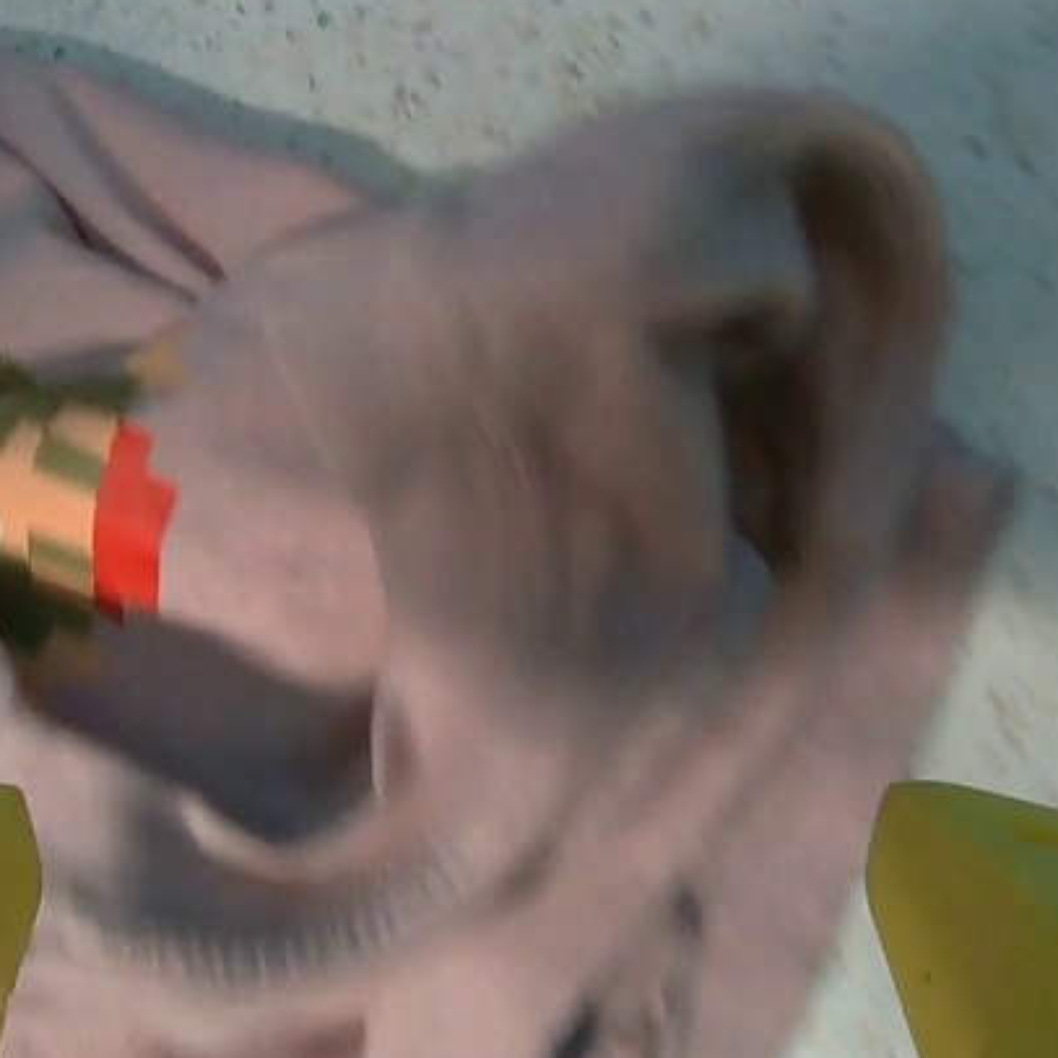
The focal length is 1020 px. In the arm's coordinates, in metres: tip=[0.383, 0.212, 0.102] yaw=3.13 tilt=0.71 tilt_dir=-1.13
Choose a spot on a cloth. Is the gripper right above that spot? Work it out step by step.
Cloth: at (440, 588)
Spot straight below the gripper: (578, 768)
Gap right in the image ≈ -0.016 m
Gap up in the image ≈ 0.025 m
Image right, in the arm's axes = (cos(yaw), sin(yaw)) = (cos(3.13), sin(3.13)) = (-1.000, 0.012)
Image up, in the arm's axes = (-sin(yaw), cos(yaw)) = (-0.012, -1.000)
Move = gap right · image right + gap up · image up = -0.016 · (-1.000, 0.012) + 0.025 · (-0.012, -1.000) = (0.016, -0.025) m
New position = tip + move = (0.383, 0.212) + (0.016, -0.025) = (0.399, 0.187) m
Distance to move = √(0.016² + (-0.025)²) = 0.030 m
Lined up (within 0.02 m)? 0.030 ≥ 0.02, so no
